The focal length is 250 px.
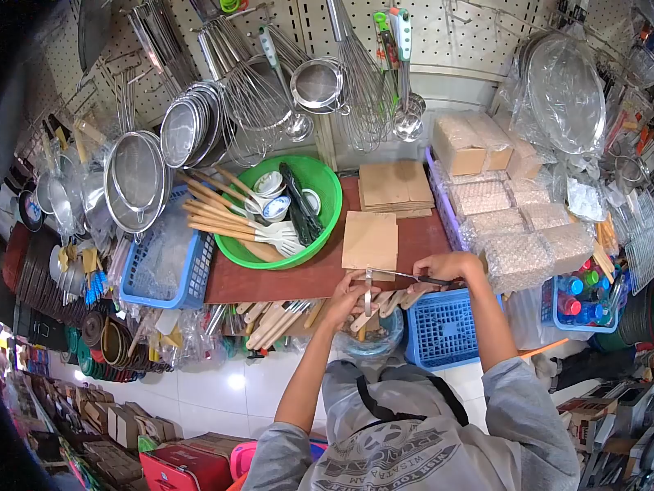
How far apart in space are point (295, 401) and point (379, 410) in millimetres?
152

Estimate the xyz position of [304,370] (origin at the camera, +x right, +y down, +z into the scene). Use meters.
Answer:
(-0.046, 0.225, 0.417)

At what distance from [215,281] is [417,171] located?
0.703 metres

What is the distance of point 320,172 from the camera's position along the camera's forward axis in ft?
2.165

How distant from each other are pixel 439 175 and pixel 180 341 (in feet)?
3.924

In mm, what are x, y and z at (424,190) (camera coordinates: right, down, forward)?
(286, -164, 692)

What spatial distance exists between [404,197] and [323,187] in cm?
23.2

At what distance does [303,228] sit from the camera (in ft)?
2.167

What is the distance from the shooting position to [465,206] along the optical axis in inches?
19.29

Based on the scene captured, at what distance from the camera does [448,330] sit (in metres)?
0.969

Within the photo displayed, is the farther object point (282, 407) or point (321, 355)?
point (321, 355)

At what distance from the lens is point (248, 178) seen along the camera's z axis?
2.410 ft

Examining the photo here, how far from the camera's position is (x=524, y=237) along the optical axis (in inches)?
15.29

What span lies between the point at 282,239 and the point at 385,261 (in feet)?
0.889

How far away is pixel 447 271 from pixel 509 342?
176 mm

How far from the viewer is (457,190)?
506mm

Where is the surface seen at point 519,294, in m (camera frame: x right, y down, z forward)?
(0.840, 0.220, 0.855)

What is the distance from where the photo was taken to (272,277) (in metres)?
0.675

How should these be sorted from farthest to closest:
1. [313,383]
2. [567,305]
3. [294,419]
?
[567,305]
[313,383]
[294,419]

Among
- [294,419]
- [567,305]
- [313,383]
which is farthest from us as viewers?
[567,305]

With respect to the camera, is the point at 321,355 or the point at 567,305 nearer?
the point at 321,355

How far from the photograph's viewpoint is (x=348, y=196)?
774 millimetres

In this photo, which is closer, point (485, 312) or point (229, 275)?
point (485, 312)
